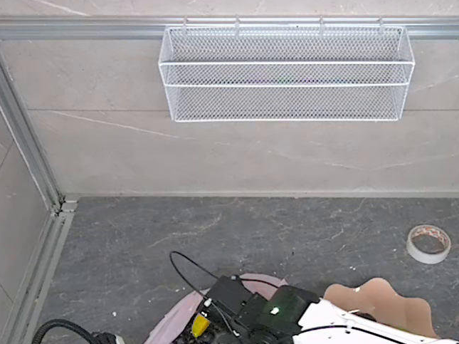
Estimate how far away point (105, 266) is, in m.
1.105
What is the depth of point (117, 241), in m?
1.148
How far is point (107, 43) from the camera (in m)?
0.956
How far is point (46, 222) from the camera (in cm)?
125.2
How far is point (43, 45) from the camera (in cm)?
97.2
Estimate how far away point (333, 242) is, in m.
1.146
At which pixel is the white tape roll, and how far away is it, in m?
(413, 253), 1.108 m
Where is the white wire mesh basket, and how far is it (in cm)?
(206, 83), 89.4 cm
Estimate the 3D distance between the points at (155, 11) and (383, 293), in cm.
66.4
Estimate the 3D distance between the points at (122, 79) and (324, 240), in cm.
53.3
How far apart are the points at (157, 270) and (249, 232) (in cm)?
21.8
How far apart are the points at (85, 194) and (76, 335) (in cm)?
64.1
